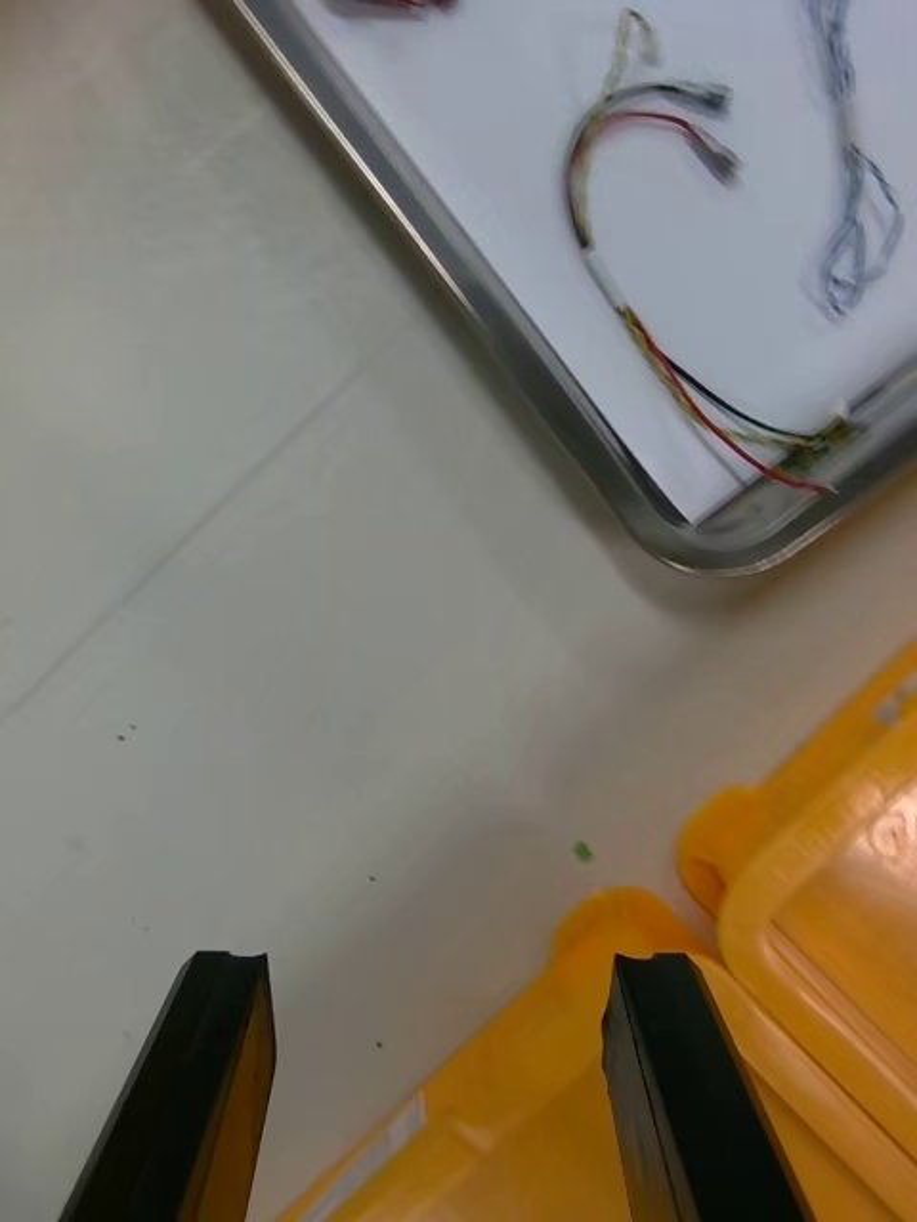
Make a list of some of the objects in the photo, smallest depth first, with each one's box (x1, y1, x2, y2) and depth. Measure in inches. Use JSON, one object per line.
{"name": "yellow plastic bin", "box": [678, 647, 917, 1159], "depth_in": 8.8}
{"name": "yellow plastic bin", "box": [283, 890, 917, 1222], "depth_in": 8.9}
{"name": "white paper sheet", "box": [296, 0, 917, 519], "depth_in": 10.8}
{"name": "metal tray", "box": [206, 0, 917, 575], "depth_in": 10.9}
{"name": "multicolored wire harness", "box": [565, 8, 852, 495], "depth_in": 11.0}

